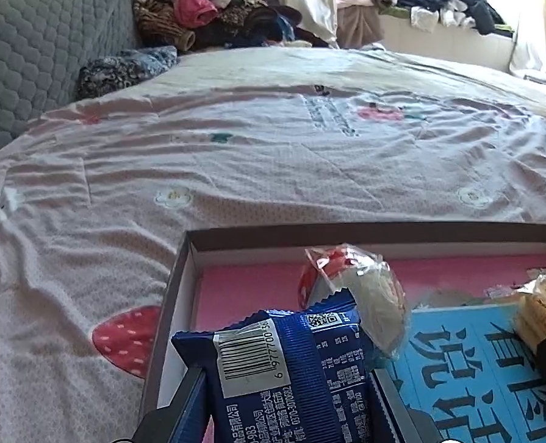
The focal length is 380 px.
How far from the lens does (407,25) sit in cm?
225.6

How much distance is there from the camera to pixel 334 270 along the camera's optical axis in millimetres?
180

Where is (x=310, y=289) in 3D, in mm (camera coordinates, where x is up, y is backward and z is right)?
(-34, -185, 19)

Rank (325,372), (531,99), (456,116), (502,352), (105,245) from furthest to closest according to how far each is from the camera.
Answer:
1. (531,99)
2. (456,116)
3. (105,245)
4. (502,352)
5. (325,372)

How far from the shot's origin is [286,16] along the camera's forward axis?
1838 mm

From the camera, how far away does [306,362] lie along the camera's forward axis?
114 millimetres

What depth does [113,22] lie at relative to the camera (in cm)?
111.5

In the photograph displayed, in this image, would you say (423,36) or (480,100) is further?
(423,36)

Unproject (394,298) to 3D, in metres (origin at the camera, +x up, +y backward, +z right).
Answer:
(-0.036, -0.171, 0.058)

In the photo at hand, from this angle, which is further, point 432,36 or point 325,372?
point 432,36

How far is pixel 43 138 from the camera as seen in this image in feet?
1.686

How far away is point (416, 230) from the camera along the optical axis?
0.252m

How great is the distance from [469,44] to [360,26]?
0.850 m

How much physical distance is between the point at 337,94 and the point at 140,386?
0.576m

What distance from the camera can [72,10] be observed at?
0.861 m

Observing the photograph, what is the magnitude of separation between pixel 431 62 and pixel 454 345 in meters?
1.242

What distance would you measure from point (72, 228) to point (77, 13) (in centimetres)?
95.2

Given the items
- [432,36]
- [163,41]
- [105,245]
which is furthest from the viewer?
[432,36]

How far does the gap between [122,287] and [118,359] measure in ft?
0.198

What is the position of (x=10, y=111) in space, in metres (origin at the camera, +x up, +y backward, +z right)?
(0.257, -0.634, -0.553)

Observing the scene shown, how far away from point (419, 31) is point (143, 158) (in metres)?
2.543

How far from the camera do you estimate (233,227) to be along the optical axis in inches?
9.77

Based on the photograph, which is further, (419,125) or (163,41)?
(163,41)
